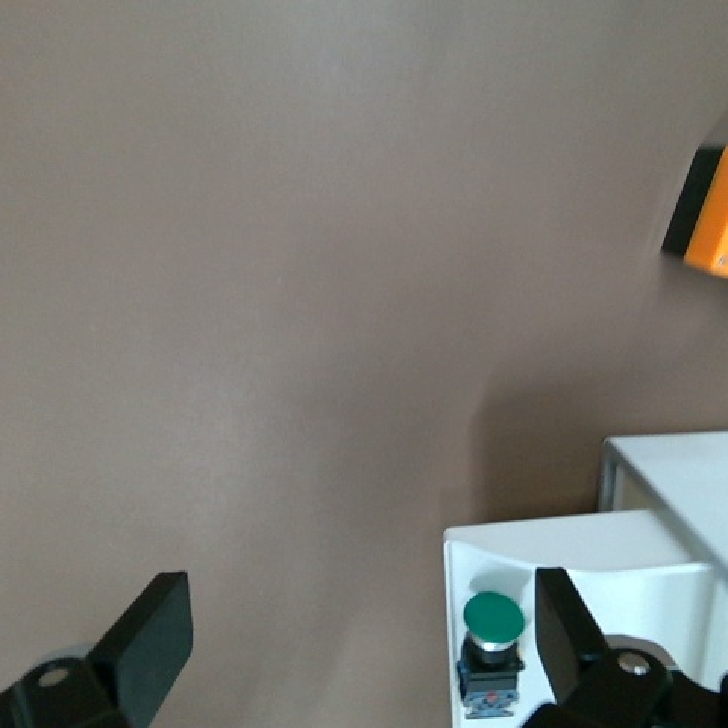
If I flick the green button at column 493, row 618 sideways toward whichever left-or-right border of the image is closest, does it go right or left?
right

To spot the green button at column 493, row 618 near the end of an edge-to-edge sweep of the photo, should the sweep begin at the right or left edge?
left

